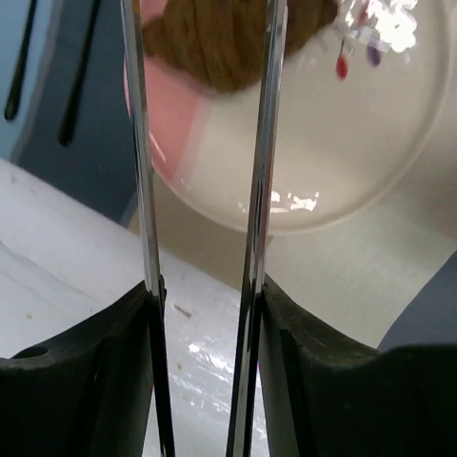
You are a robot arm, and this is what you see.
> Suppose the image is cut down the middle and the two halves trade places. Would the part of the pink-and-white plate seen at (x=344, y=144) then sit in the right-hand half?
no
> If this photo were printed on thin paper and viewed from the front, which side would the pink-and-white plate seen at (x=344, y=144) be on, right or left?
right
